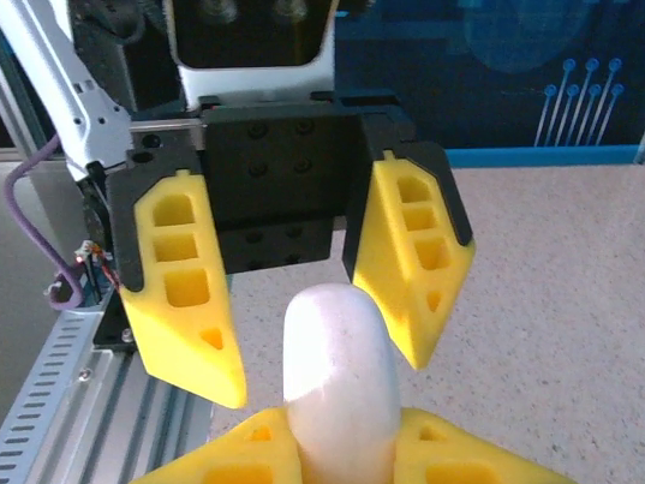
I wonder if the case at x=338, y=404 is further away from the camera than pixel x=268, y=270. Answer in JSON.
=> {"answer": false}
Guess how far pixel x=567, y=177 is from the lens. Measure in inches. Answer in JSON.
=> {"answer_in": 27.6}
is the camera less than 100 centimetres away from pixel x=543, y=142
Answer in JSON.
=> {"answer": true}
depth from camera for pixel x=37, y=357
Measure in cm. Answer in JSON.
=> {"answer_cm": 44.9}
